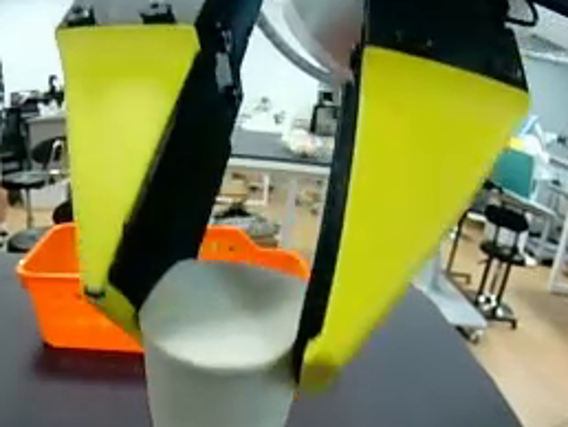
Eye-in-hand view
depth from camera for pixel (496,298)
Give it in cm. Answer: Maybe 252.7 cm.
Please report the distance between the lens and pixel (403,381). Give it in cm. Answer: That's 45.5 cm.
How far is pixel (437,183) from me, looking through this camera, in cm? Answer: Depth: 8.0 cm.
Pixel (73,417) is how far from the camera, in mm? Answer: The depth is 320 mm.
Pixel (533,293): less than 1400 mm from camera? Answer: No.
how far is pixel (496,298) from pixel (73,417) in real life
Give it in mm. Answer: My estimate is 2640 mm.
